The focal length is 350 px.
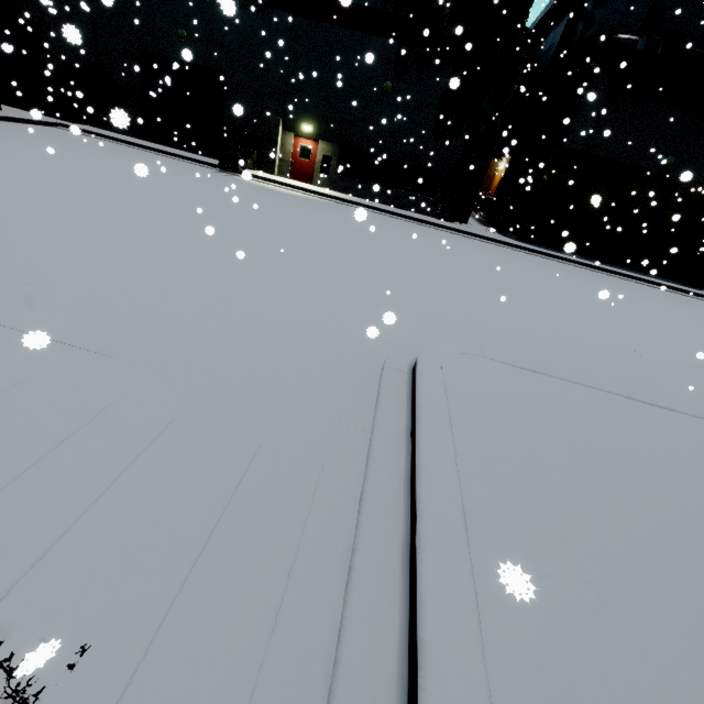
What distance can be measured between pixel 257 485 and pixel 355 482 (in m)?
0.82

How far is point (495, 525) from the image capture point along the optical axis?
105 inches

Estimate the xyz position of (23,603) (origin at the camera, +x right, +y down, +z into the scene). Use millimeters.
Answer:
(-1739, 1331, 1864)

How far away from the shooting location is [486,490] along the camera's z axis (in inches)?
116

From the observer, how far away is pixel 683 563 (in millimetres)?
2746

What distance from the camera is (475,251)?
50.7ft

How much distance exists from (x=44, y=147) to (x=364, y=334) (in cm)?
1611

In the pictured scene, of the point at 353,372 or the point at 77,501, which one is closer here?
the point at 77,501

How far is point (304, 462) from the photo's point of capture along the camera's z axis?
10.2 ft

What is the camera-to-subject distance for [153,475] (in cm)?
266

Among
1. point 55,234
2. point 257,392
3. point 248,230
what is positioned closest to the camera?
point 257,392

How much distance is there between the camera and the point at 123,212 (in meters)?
8.45

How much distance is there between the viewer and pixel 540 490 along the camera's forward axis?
3104mm

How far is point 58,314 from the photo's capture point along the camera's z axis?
4219 mm

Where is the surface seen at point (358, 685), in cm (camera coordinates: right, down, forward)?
(3, 172, 182)

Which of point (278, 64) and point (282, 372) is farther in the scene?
point (278, 64)

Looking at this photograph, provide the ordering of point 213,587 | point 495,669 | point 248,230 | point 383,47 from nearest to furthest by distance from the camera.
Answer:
point 495,669
point 213,587
point 248,230
point 383,47

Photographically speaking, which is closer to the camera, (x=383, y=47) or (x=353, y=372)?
(x=353, y=372)

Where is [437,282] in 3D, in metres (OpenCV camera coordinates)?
(2.30, -1.88, 9.48)

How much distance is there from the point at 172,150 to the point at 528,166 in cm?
2322

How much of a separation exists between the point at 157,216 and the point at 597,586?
34.4 ft

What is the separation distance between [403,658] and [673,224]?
26.6 m

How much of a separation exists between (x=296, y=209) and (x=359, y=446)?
1295 cm
